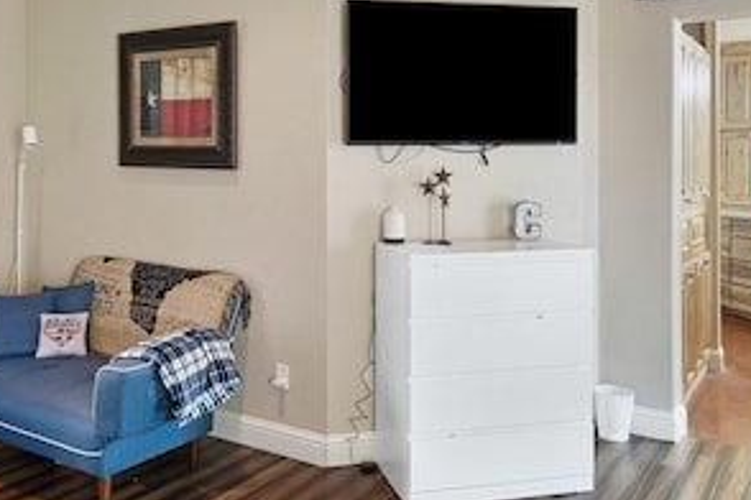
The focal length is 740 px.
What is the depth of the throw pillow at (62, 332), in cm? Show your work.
Edges: (37, 335), (87, 335)
Physical span ≈ 25.1 cm
Apparent span = 87 - 37 = 50 px
Distance from the camera = focal length · physical span / apparent span = 740 · 25.1 / 50 = 371.5 cm
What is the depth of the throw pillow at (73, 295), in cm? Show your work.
Edges: (47, 292), (94, 288)
Physical span ≈ 24.5 cm
Apparent span = √((94 - 47)² + (292 - 288)²) = 47 px
Distance from the camera = focal length · physical span / apparent span = 740 · 24.5 / 47 = 385.7 cm
